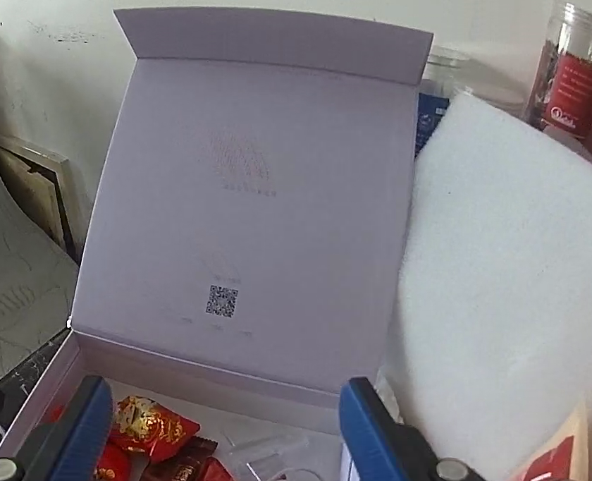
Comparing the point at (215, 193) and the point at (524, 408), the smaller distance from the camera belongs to the point at (524, 408).
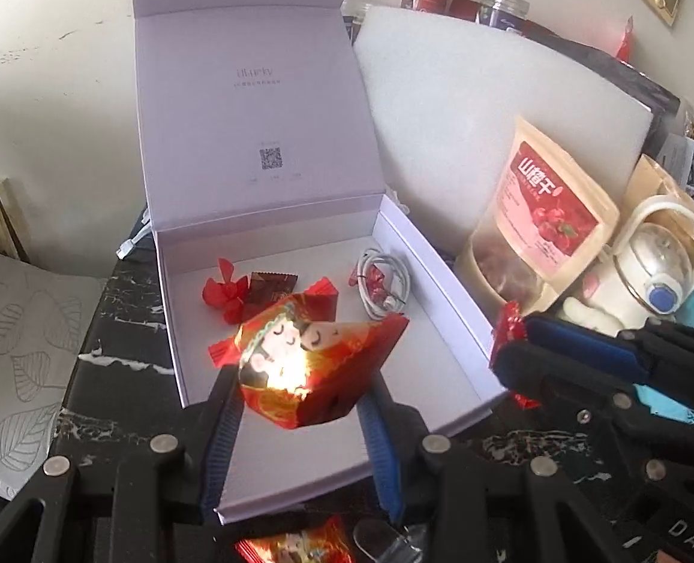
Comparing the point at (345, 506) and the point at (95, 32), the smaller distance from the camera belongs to the point at (345, 506).
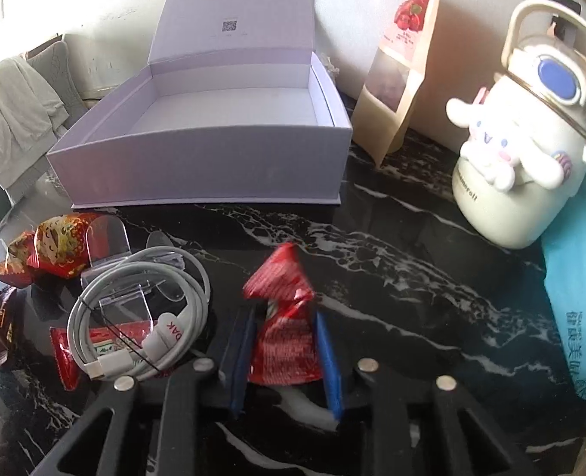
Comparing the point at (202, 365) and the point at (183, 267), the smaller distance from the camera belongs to the point at (202, 365).
